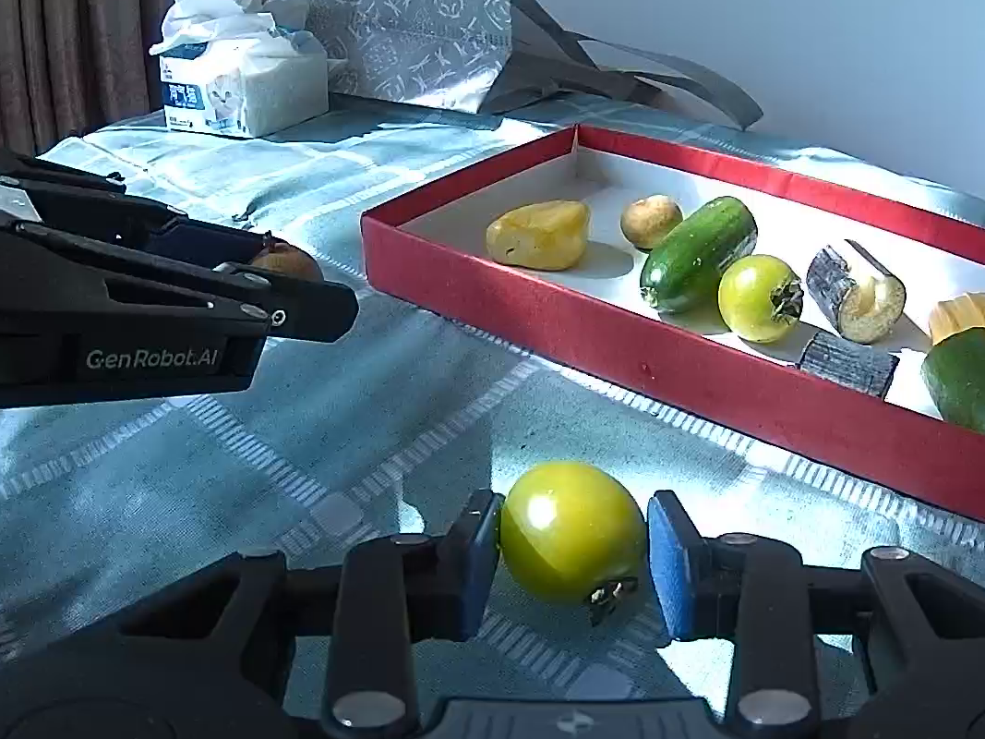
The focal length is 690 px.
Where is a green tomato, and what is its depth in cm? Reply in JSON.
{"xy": [572, 532], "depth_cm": 13.3}
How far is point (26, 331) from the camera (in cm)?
8.9
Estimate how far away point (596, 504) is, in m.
0.137
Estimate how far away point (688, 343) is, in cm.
22.0
